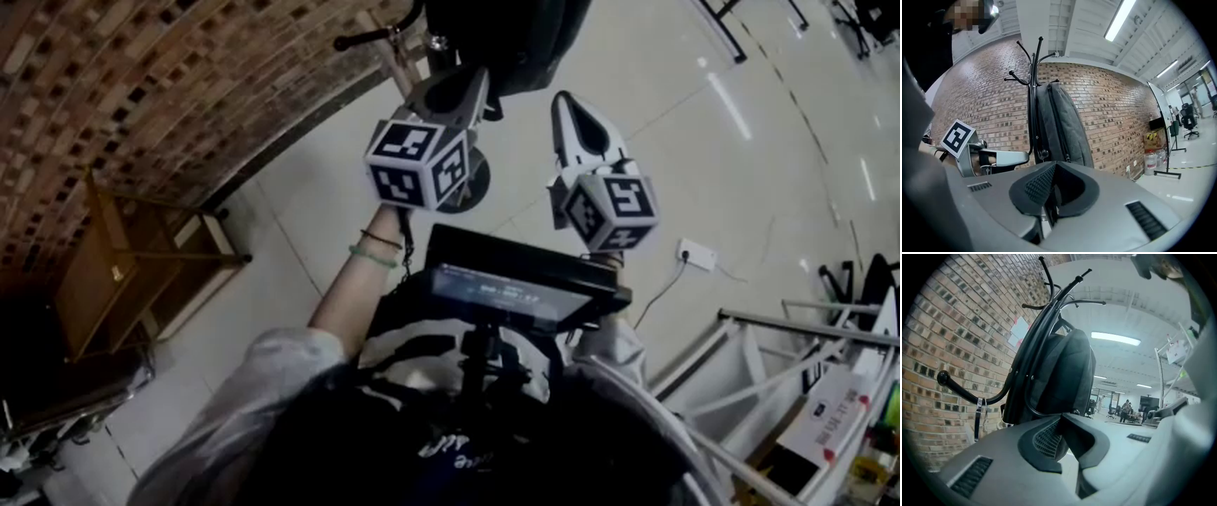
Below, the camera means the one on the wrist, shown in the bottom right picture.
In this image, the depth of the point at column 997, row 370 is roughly 504 mm.
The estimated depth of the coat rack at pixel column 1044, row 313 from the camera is 169 mm.
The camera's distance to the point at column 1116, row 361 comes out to 2561 mm.
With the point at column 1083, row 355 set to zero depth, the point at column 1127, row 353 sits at 1770 mm.
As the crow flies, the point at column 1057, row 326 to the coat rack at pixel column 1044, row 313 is 107 mm.
